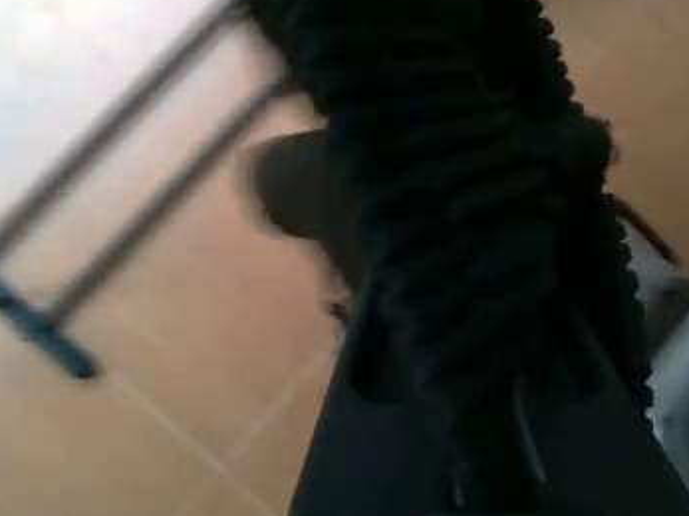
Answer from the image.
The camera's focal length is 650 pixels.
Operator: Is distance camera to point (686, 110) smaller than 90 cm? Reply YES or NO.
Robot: NO
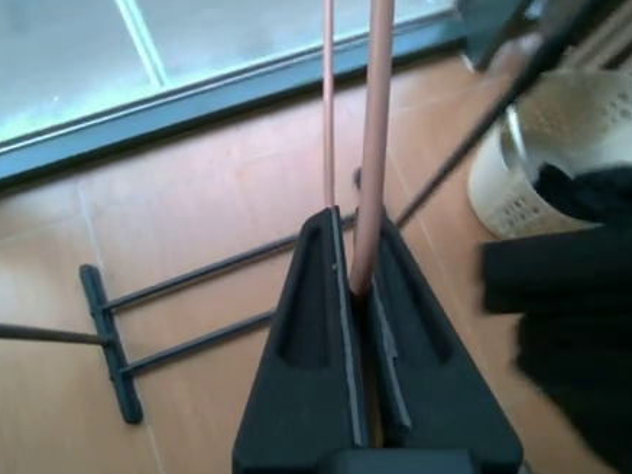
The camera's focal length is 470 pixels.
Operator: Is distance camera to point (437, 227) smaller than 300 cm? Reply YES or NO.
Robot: YES
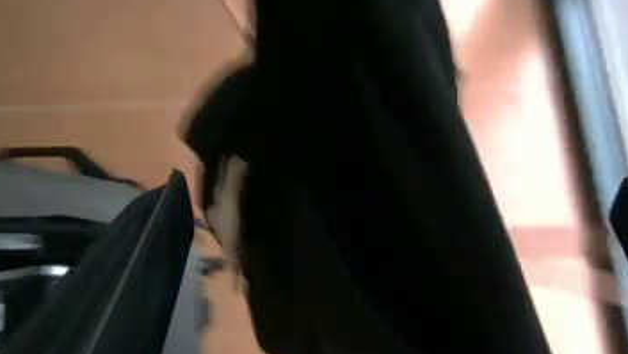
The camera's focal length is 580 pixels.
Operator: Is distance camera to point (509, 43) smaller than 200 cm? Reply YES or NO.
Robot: YES
